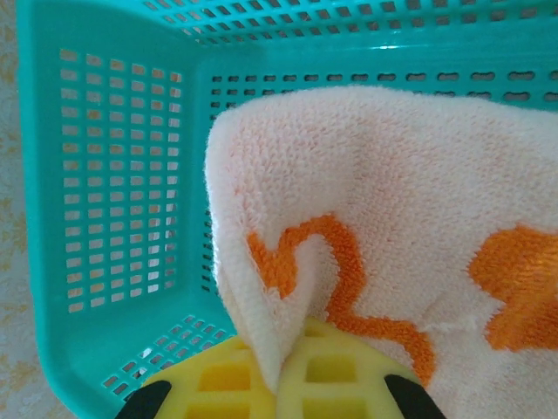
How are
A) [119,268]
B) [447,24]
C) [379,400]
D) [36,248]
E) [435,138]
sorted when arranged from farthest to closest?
[119,268] → [36,248] → [447,24] → [435,138] → [379,400]

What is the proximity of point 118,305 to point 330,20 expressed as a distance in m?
0.231

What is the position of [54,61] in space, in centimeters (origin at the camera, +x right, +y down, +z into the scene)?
(-12.4, -8.4, 19.2)

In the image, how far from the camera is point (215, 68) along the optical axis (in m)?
0.242

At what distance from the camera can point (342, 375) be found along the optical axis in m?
0.068

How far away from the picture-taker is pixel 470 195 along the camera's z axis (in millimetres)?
83

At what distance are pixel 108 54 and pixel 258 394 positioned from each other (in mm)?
221

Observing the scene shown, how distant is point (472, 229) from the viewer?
85mm

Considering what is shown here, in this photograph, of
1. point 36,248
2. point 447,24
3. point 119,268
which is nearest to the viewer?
point 447,24

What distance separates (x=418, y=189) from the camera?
0.083 meters

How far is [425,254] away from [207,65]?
213 mm

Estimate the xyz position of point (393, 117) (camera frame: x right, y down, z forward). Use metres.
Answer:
(0.028, -0.022, 0.079)

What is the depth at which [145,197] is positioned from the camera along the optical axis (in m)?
0.248

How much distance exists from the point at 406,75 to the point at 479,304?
13.1 centimetres

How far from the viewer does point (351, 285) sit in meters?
0.093

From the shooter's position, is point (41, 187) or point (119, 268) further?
point (119, 268)

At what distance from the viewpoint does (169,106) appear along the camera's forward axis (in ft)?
0.808

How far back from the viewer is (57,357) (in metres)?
0.220

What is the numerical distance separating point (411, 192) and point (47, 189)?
8.19 inches

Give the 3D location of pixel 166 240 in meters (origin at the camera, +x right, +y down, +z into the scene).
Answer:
(-0.084, 0.023, 0.266)

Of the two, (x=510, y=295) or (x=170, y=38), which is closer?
(x=510, y=295)

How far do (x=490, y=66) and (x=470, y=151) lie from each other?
0.354 feet

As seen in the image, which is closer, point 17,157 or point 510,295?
point 510,295
